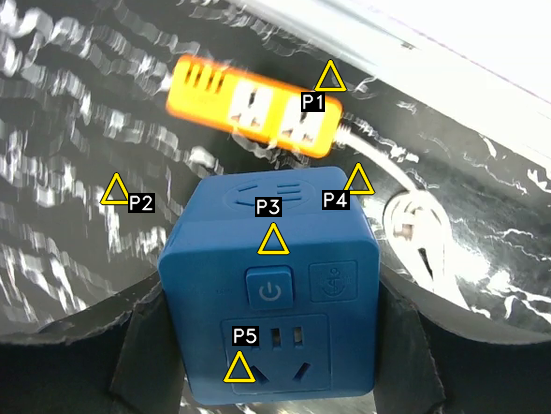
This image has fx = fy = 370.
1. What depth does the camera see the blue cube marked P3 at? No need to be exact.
Maybe 96 mm.
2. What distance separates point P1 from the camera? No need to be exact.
The depth is 346 mm.
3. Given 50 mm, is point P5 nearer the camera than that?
Nope.
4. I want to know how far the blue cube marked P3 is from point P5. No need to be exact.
Just about 42 mm.
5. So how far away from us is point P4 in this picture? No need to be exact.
Depth: 355 mm.
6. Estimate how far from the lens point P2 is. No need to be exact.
The depth is 401 mm.
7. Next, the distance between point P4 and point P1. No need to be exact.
roughly 101 mm
